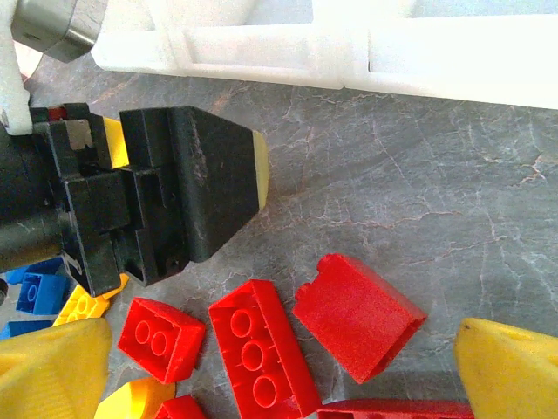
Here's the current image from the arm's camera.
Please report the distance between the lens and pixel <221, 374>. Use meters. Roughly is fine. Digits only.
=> 0.19
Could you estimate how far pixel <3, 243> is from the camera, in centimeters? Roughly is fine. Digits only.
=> 11
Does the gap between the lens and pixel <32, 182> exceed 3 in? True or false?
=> True.
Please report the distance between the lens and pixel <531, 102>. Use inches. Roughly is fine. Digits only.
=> 5
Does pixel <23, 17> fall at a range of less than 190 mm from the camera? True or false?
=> True.
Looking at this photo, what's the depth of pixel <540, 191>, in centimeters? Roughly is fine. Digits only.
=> 13
